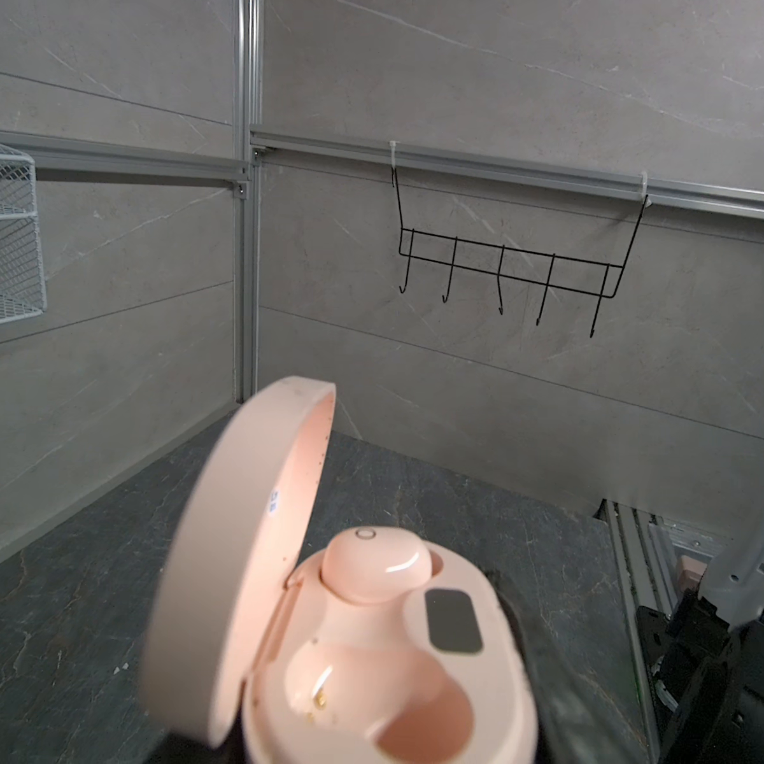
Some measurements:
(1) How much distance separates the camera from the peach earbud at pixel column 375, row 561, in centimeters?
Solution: Somewhere near 8.1 cm.
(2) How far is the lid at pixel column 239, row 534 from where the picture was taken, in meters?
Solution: Looks like 0.057 m.
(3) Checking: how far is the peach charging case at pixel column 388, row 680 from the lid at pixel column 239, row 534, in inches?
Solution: My estimate is 1.2 in.
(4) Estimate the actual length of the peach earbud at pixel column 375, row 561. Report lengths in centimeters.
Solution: It comes to about 2.1 cm.
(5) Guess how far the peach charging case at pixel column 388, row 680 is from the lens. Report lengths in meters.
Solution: 0.064 m or so.
